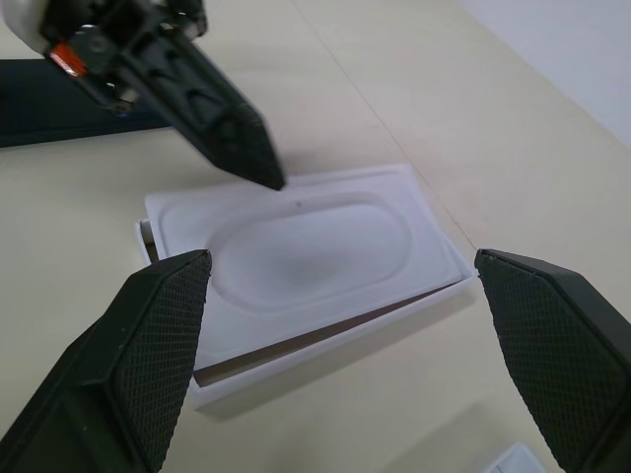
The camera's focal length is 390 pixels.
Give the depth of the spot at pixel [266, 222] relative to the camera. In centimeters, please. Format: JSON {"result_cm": 21.0}
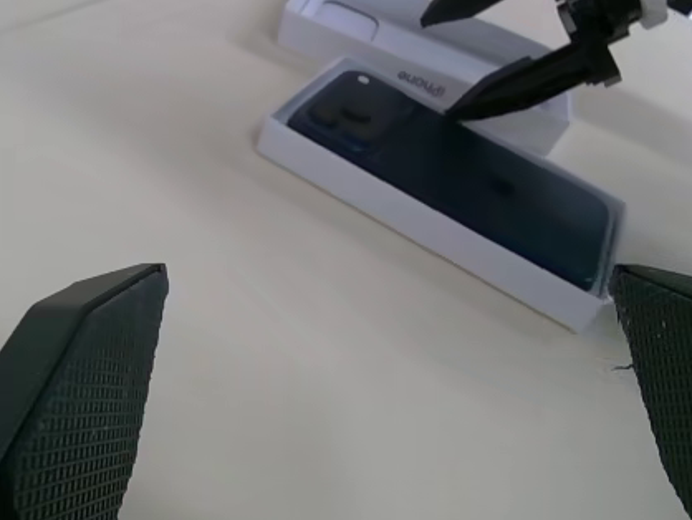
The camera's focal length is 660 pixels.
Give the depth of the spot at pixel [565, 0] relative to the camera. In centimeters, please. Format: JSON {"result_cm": 30.0}
